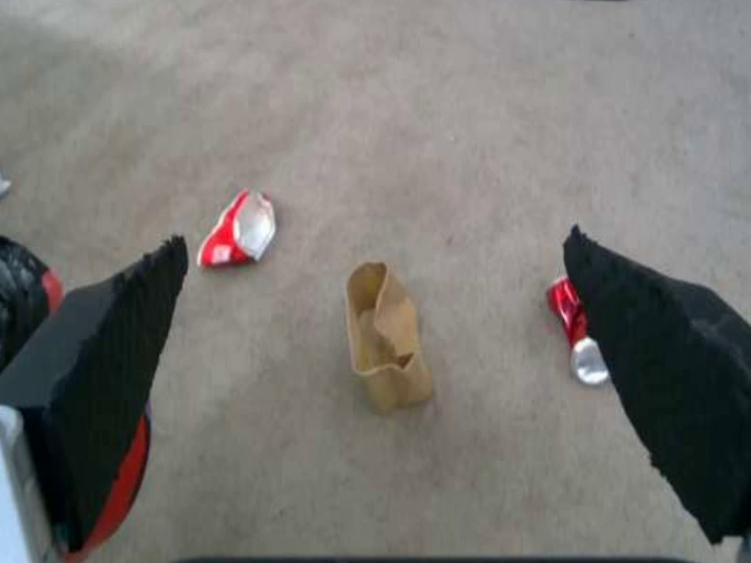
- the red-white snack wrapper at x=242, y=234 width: 0.097 metres.
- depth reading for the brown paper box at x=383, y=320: 0.682 metres.
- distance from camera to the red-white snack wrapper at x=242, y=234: 0.813 metres.
